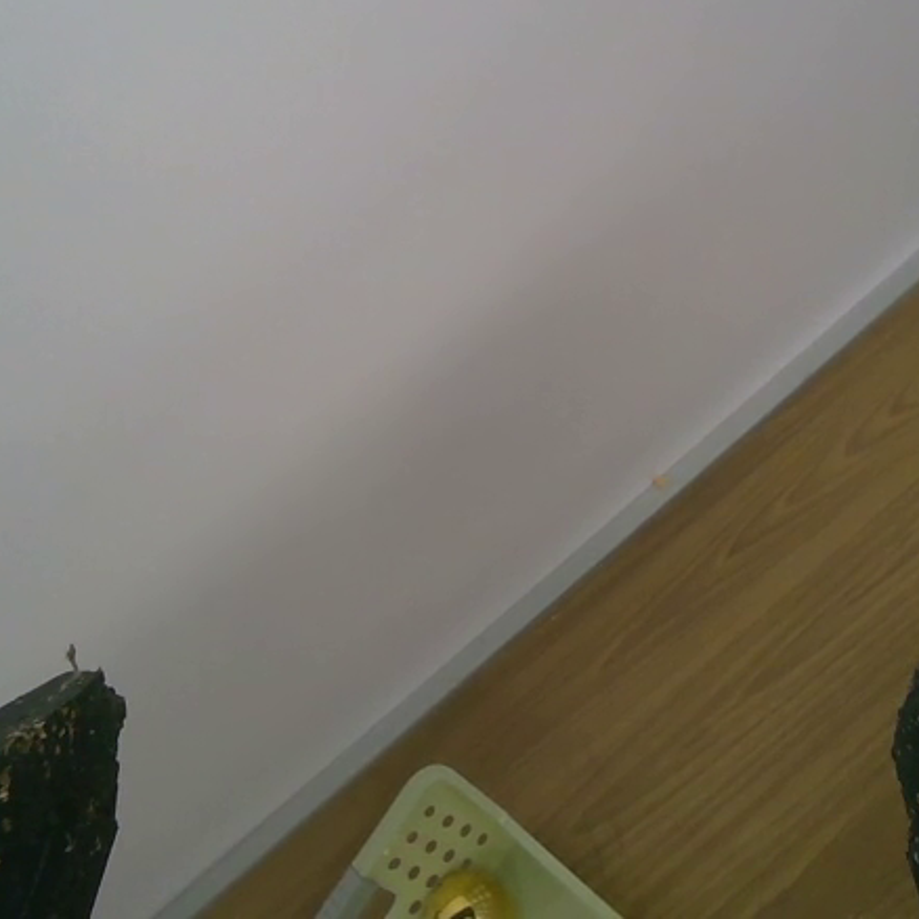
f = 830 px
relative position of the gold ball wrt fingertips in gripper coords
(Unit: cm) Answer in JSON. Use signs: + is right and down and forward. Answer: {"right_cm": -2.2, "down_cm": 31.8, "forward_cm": 20.1}
